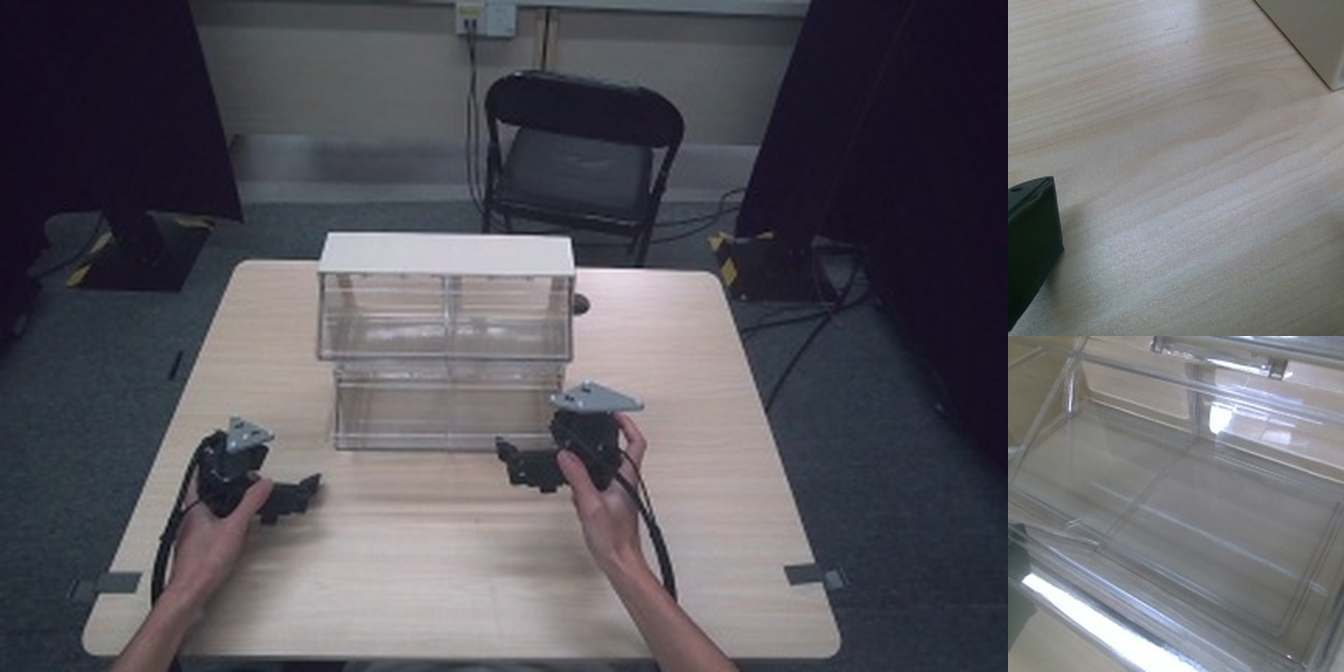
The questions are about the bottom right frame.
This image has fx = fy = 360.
Along the camera's viewing axis, point column 1195, row 571 is 20.5 cm out.
In this image, the depth of point column 1058, row 454 is roughly 28.4 cm.
The depth of point column 1060, row 515 exceeds that of point column 1223, row 578 by 4.3 cm.
In this image, the depth of point column 1054, row 484 is roughly 26.3 cm.
In this image, the depth of point column 1123, row 454 is roughly 27.6 cm.
The z-distance from the camera to point column 1090, row 517 is 23.9 cm.
